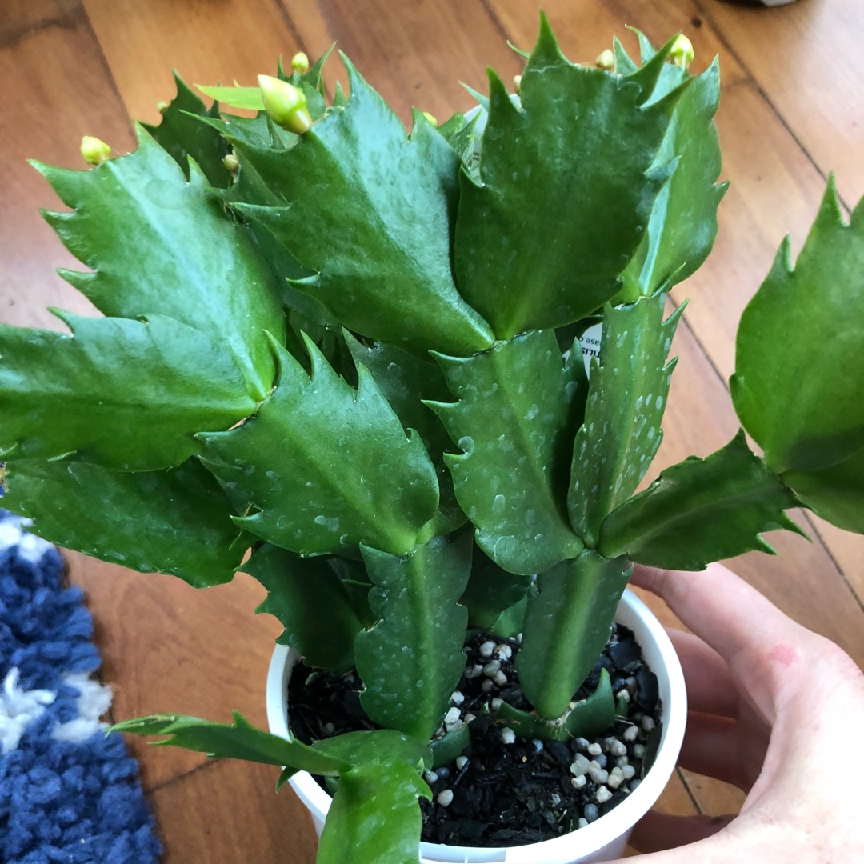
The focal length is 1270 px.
How far away does the spot at (160, 268) sit from the point where this was shot (centimeters)? Just the number.
Answer:
21.7
I need the actual distance from the plant stem segment near (568, 627) to the green flat leaf segment near (559, 185), not the on-screen one. Measure in centimeters. Just the number.
Answer:
9.3
Of the plant stem segment near (568, 627) and the green flat leaf segment near (559, 185), which has the smaller depth?
Answer:
green flat leaf segment
Of the two, the spot at (94, 722) and the spot at (567, 370), which one is farther back?
Answer:
spot at (94, 722)
